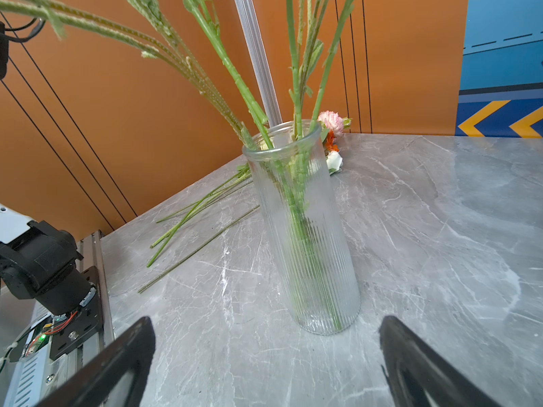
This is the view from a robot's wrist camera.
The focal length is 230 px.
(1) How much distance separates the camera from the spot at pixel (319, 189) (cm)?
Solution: 19 cm
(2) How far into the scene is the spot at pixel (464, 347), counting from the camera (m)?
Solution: 0.21 m
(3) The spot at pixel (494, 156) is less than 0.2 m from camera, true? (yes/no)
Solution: no
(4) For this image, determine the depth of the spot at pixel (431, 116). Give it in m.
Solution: 0.56 m
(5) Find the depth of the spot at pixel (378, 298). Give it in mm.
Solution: 268 mm
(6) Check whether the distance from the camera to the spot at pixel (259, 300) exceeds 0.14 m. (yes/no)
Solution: yes
